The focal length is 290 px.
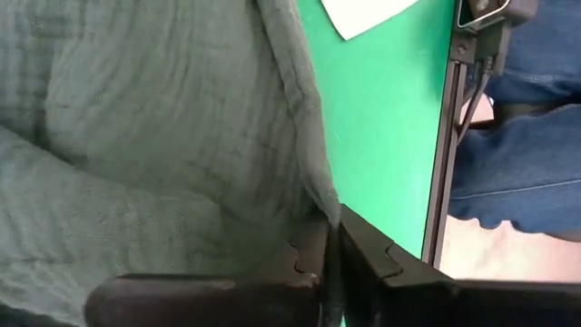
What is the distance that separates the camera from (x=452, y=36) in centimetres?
24.5

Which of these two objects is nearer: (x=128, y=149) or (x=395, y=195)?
(x=128, y=149)

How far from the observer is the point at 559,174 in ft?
1.298

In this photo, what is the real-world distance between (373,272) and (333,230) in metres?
0.029

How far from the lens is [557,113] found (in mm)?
415

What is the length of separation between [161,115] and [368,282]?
0.419 ft

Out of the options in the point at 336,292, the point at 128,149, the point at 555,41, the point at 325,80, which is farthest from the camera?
the point at 555,41

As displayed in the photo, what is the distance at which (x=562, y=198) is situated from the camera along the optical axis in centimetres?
40.1

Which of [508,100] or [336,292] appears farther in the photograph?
[508,100]

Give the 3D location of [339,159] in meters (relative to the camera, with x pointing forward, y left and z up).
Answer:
(0.229, -0.036, 0.006)

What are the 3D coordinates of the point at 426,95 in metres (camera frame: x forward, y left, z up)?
(0.245, -0.111, 0.059)

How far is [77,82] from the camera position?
141 millimetres

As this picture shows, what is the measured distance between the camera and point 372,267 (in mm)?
62

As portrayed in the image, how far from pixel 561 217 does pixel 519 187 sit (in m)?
0.082

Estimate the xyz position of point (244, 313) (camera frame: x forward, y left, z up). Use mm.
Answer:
(36, 6, -18)

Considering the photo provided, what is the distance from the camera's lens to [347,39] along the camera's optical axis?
0.744ft

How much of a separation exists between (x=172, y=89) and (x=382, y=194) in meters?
0.174

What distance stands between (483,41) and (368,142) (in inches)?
4.60

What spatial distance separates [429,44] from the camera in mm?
244

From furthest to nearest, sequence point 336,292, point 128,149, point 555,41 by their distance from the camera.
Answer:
point 555,41 → point 128,149 → point 336,292

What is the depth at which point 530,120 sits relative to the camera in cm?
41.9

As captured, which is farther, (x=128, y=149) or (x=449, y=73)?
(x=449, y=73)

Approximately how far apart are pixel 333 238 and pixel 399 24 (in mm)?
215
